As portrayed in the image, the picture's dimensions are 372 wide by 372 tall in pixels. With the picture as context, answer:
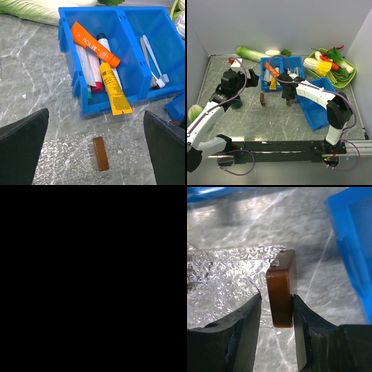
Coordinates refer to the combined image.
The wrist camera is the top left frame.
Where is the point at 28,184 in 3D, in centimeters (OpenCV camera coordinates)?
(-4.3, 6.2, 11.3)

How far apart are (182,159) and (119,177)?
341 mm

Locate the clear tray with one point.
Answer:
(62, 163)

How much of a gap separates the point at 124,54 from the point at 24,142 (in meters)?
0.361

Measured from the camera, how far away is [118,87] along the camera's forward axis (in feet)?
1.262

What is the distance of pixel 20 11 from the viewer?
43.9 cm

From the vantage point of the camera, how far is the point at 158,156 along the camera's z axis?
4.11 inches

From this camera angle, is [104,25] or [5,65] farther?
[104,25]

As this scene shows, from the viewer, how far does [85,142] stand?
386mm

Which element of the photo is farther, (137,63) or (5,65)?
(5,65)

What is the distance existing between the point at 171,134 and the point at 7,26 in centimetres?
50.3

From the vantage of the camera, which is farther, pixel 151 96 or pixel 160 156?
pixel 151 96

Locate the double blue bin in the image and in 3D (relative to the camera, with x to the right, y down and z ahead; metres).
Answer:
(73,82), at (-0.042, -0.022, 0.369)

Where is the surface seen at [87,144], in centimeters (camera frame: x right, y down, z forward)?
(-1.2, 12.0, 38.6)

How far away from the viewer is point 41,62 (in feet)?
1.450

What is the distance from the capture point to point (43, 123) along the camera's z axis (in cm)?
14.0

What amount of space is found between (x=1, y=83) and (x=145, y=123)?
1.216 feet

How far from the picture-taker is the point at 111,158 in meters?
0.385

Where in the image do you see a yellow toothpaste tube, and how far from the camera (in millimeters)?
(113, 89), 378 millimeters

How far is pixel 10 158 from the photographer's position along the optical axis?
91mm
